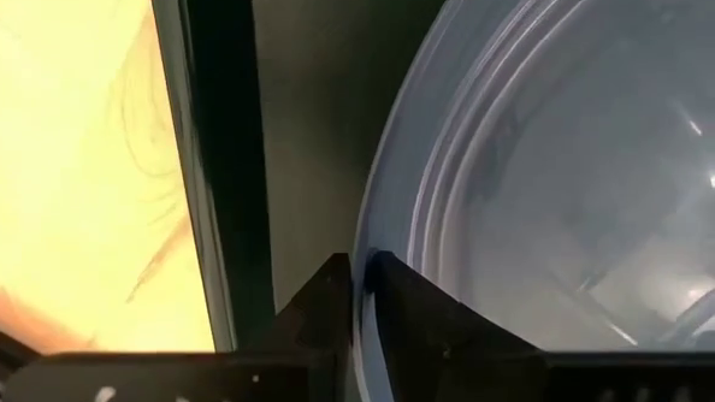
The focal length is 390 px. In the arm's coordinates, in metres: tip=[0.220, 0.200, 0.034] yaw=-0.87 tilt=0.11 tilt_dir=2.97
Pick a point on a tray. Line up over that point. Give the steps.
Tray: pixel (571, 175)
Where the gripper would land: (369, 188)
Offset right in the picture ≈ 0.068 m
Offset up in the picture ≈ 0.017 m
Picture right, in the arm's axes = (cos(yaw), sin(yaw)) = (cos(-0.87), sin(-0.87)) = (0.645, -0.764)
Picture up, in the arm's axes = (-sin(yaw), cos(yaw)) = (0.764, 0.645)
Move = offset right × picture right + offset up × picture up = 0.068 × (0.645, -0.764) + 0.017 × (0.764, 0.645) = (0.057, -0.041) m
Goal = tip + move = (0.220, 0.200) + (0.057, -0.041) = (0.277, 0.159) m
Length of the move = √(0.057² + (-0.041)²) = 0.070 m
Lined up already (within 0.02 m)? 0.070 ≥ 0.02, so no
